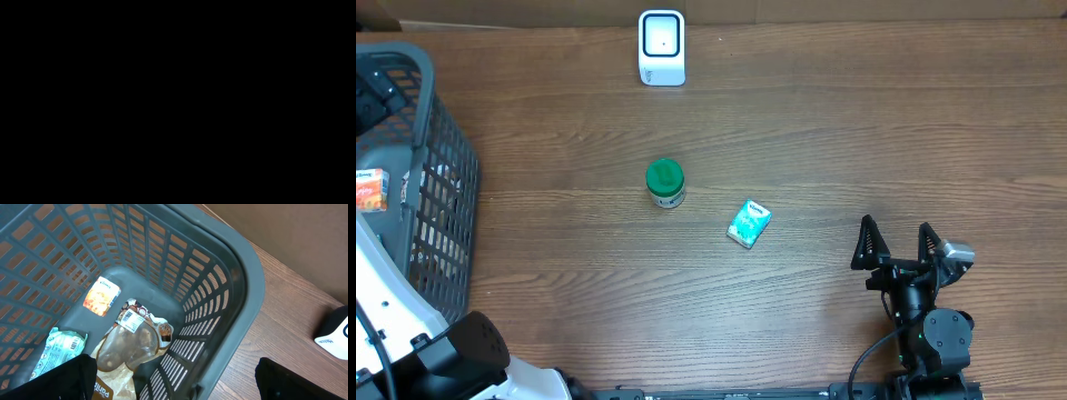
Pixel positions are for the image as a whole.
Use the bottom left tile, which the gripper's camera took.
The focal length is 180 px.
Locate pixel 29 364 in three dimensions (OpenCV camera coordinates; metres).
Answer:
(-0.300, 0.129, 0.361)

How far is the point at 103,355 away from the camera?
1.200 ft

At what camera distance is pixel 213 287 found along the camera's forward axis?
255mm

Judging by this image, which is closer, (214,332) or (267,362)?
(267,362)

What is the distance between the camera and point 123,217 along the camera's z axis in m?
0.261

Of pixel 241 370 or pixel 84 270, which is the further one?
pixel 241 370

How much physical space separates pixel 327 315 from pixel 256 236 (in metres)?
0.298

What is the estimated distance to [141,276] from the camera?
1.390 ft

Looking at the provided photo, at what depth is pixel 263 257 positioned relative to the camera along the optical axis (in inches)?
20.19

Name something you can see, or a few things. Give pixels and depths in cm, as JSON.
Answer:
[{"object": "grey basket", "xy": [239, 275], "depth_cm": 19.1}]

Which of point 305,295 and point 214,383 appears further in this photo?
point 305,295

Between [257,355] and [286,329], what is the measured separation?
0.109 metres

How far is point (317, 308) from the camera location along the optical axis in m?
0.489

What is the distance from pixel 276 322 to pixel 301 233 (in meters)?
0.229

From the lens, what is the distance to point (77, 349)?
1.193 ft

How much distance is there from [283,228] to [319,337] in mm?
295

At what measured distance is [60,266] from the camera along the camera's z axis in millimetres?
299

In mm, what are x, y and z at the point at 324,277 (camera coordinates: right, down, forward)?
(414, -70, 481)
